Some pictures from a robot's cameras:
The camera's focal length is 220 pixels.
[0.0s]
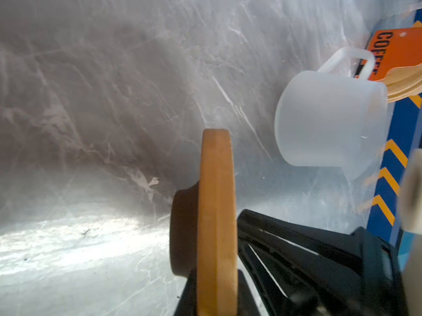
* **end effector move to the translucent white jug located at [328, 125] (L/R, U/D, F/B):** 108 mm right, then 21 mm up, then 133 mm forward.
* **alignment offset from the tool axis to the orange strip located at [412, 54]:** 311 mm right, then 69 mm up.
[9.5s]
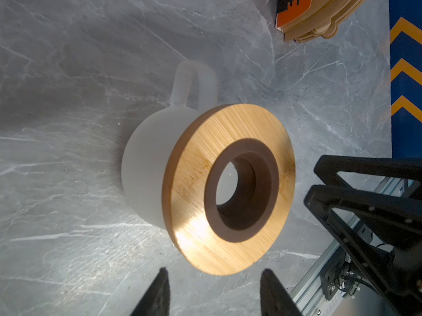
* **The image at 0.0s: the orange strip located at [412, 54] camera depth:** 340 mm.
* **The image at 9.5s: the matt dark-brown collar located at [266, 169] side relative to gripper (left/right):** Right.
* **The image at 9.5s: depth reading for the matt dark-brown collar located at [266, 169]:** 144 mm.
